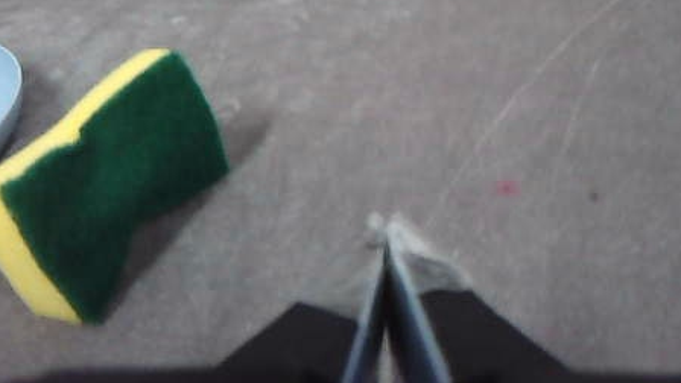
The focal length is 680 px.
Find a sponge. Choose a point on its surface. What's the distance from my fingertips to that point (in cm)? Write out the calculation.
Where the fingertips would meet: pixel (387, 238), depth ~ 13.4 cm
Sponge: pixel (57, 213), depth ~ 24.5 cm
Ahead = object depth - fingertip depth = 24.5 - 13.4 = 11.1 cm
Right of the fingertips ~ -11.8 cm
Down from the fingertips ~ 1.2 cm
Total distance = sqrt(ahead**2 + right**2 + down**2) = sqrt(11.1**2 + (-11.8)**2 + 1.2**2) = 16.2 cm
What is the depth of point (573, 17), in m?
0.42
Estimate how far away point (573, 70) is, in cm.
37.4
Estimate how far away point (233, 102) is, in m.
0.38
